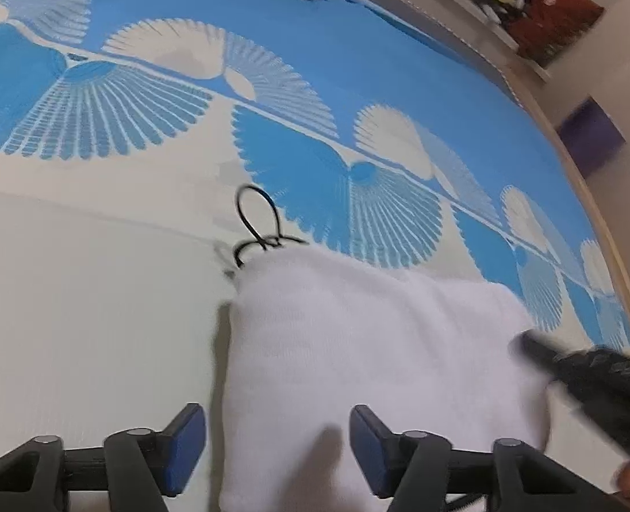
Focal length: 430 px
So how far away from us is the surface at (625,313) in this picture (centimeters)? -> Around 79.7 cm.
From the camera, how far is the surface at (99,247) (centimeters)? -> About 25.4 cm from the camera.
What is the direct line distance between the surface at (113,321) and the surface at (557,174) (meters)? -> That's roughly 1.113 m.
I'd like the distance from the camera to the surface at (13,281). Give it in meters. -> I'd estimate 0.208 m.
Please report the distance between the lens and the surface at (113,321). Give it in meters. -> Looks like 0.233 m.
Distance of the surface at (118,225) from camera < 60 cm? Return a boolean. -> True
